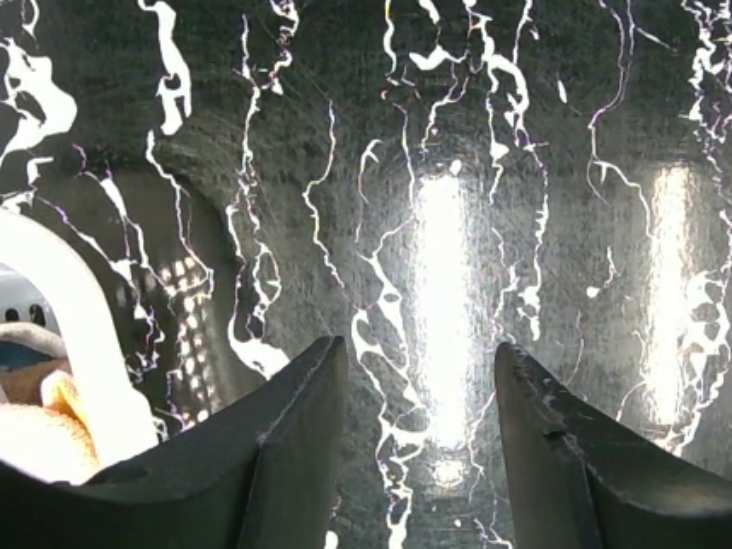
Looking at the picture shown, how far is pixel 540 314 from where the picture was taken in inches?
12.30

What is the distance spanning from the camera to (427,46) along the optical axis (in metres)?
0.285

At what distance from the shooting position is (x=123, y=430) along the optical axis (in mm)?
200

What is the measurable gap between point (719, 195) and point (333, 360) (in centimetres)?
25.9

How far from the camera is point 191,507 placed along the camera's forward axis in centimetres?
5.4

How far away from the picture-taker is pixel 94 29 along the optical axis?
274 mm

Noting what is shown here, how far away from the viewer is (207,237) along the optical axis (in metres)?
0.294

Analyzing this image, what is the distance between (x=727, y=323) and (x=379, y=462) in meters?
0.188

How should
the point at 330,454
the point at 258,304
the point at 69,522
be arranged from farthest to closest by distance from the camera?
the point at 258,304
the point at 330,454
the point at 69,522

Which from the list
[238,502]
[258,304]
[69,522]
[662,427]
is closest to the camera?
[69,522]

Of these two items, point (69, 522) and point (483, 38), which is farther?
point (483, 38)

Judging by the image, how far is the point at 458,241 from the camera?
303 millimetres

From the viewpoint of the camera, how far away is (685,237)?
31.1 centimetres

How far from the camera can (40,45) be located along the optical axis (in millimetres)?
274

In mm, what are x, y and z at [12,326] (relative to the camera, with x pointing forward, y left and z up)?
(271, 137, -20)

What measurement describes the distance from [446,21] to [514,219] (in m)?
0.092

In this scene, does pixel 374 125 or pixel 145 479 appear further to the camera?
pixel 374 125

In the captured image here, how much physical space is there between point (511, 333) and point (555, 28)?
5.55 inches

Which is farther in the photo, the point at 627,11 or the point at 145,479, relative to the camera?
the point at 627,11

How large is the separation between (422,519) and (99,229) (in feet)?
0.660

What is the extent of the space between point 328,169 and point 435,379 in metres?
0.110

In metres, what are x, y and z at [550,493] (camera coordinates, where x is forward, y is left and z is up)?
(0.076, -0.021, -0.026)

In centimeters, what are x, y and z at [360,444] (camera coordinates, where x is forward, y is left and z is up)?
(31.8, 0.2, -8.0)
